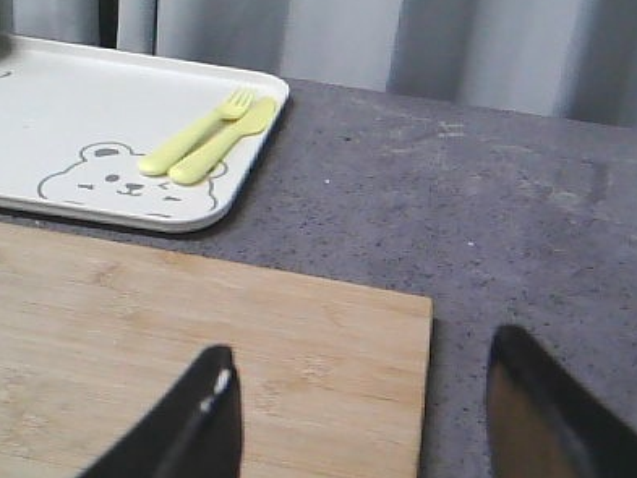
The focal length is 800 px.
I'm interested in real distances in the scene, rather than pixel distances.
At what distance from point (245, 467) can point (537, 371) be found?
41 mm

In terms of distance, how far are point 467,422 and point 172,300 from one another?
0.158 meters

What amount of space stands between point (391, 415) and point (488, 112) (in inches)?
16.74

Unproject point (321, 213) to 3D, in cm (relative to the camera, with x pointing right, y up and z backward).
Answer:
(0.2, 1.7, -53.5)

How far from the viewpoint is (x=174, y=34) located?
74.9cm

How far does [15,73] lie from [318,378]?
441 millimetres

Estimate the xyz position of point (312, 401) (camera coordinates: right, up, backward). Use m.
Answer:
(-0.003, -0.071, -0.361)

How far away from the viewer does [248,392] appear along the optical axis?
36.3 cm

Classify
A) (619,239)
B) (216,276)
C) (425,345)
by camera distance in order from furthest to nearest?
(619,239)
(216,276)
(425,345)

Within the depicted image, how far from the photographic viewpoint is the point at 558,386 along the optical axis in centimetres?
9.4

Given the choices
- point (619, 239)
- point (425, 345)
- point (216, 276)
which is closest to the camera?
point (425, 345)

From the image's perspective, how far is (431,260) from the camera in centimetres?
49.9

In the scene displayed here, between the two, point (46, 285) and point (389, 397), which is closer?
point (389, 397)

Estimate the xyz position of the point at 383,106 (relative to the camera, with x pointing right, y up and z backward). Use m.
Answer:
(0.058, 0.119, -0.704)

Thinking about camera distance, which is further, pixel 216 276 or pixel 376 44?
pixel 376 44

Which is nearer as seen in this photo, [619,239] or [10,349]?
[10,349]

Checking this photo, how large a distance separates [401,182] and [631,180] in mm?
190

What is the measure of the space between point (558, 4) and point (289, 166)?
0.298 m

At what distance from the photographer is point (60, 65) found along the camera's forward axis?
700 mm

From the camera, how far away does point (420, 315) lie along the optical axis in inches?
16.53

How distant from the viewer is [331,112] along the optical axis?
2.238ft

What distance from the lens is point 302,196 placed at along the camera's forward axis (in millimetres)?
552

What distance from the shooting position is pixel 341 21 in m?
0.743
